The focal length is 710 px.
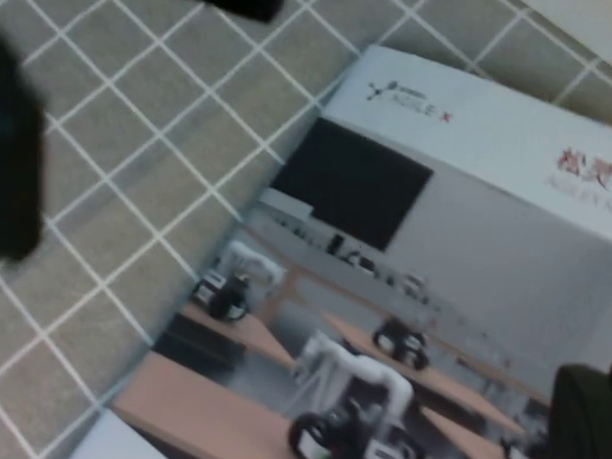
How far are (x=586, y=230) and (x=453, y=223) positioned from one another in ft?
0.219

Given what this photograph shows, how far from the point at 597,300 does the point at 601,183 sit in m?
0.062

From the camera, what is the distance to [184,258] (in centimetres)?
38.7

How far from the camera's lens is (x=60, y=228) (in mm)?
400

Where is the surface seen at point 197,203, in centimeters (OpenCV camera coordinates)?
(-6.0, -1.4, 39.6)

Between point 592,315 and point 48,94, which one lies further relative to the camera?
point 48,94

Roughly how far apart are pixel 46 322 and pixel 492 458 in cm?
23.7

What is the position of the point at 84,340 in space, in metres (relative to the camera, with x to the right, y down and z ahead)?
(-0.116, 0.058, 0.379)

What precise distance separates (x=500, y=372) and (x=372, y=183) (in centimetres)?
11.6

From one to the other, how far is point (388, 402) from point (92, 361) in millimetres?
154

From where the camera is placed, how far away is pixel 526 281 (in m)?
0.357

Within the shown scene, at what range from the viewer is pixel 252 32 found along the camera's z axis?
0.426 m

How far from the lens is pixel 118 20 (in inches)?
17.22

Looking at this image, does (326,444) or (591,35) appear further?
(591,35)

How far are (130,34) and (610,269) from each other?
301 millimetres

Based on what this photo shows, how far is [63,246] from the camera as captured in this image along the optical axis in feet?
1.304

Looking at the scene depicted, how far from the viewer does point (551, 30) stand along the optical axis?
1.331 feet

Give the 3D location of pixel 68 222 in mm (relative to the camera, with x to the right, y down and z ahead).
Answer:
(-131, -4, 401)

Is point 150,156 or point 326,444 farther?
point 150,156

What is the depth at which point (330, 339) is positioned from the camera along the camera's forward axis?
1.159 ft

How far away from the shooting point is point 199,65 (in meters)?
0.422
